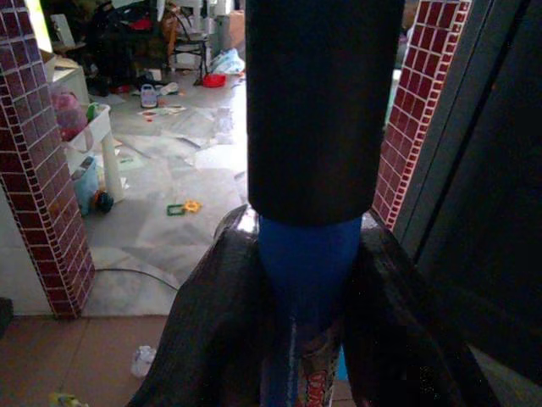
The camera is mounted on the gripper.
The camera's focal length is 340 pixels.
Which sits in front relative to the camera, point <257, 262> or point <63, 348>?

point <257, 262>

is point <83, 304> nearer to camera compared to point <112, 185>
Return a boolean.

true

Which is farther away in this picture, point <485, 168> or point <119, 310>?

point <119, 310>

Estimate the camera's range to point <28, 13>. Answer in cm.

72.9 centimetres

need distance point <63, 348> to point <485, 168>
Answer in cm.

115.1 centimetres

